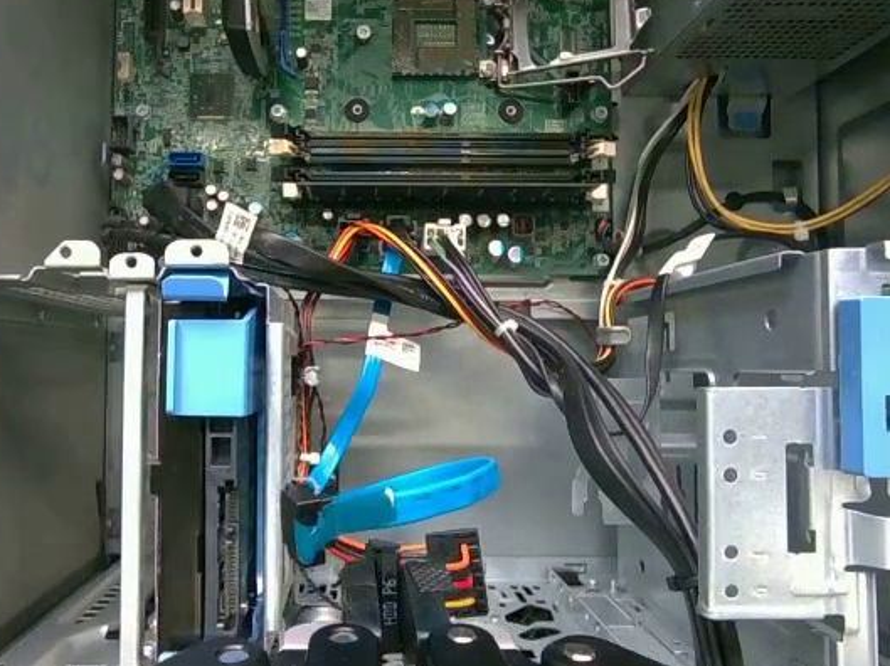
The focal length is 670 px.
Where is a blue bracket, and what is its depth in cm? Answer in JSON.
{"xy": [865, 315], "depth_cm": 16.6}
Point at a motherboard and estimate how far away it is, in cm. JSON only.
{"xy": [308, 84], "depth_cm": 32.4}
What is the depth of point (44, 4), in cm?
23.9
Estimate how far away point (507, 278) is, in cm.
32.6
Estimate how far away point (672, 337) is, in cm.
26.3
